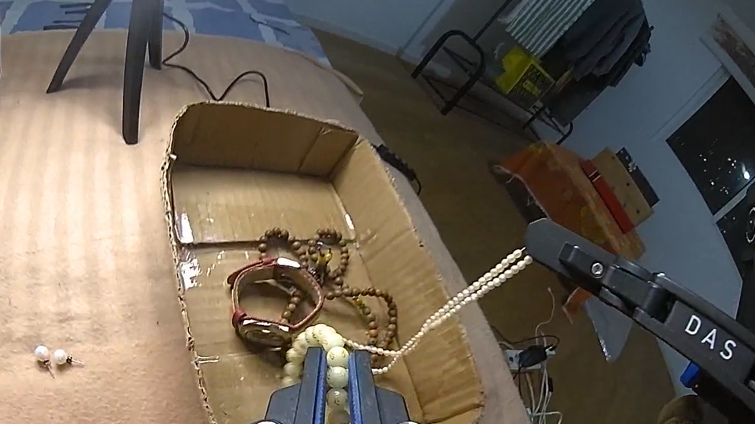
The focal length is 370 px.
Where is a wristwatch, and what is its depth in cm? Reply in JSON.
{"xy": [262, 332], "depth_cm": 21.6}
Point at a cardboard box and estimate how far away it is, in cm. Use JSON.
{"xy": [245, 171], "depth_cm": 30.3}
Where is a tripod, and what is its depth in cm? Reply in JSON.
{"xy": [143, 21], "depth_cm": 21.7}
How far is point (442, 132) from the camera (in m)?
1.532
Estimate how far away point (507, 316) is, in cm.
102.0
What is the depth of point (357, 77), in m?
1.420
